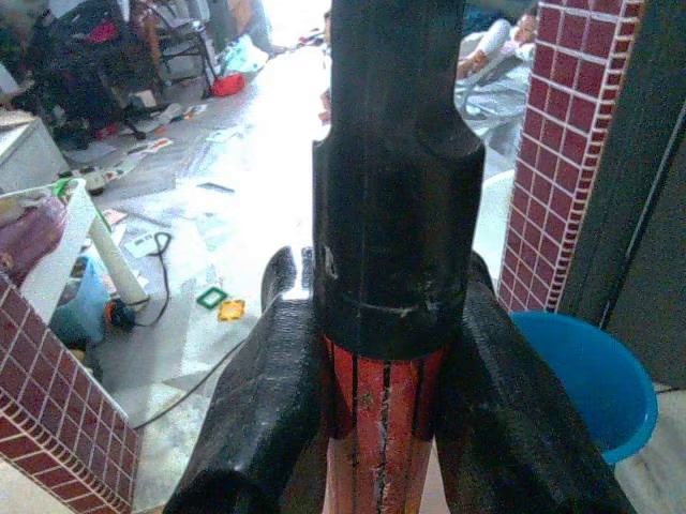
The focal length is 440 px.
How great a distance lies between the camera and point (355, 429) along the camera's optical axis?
0.237ft

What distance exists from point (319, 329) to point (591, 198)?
2.356ft

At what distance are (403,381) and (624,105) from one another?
66.1 centimetres

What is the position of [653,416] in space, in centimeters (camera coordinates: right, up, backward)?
(43.7, -22.9, -61.6)

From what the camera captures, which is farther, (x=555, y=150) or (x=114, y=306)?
(x=114, y=306)

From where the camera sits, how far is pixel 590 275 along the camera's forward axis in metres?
0.778

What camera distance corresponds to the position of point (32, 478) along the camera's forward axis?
700 millimetres

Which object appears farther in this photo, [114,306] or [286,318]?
[114,306]

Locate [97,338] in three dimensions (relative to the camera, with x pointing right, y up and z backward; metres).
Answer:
(-0.680, -0.230, -1.185)

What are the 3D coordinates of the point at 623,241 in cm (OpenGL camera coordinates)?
(47.1, 2.3, -73.6)

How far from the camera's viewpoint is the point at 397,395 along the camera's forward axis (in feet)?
0.216

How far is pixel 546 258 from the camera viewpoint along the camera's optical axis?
788mm

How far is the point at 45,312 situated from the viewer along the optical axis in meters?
0.817

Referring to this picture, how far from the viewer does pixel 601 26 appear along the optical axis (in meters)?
0.544

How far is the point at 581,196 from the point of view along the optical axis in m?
0.670

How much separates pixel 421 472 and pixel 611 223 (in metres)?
0.752

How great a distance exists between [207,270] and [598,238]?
3.629 feet

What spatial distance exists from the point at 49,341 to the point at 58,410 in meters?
0.119

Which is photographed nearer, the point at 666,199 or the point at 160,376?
the point at 666,199

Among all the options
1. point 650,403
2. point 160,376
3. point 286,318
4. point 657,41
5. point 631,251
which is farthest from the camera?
point 160,376

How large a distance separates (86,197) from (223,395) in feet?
4.022

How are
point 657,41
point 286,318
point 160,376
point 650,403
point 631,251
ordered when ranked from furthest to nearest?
point 160,376, point 631,251, point 650,403, point 657,41, point 286,318

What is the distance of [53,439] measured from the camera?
68.0cm
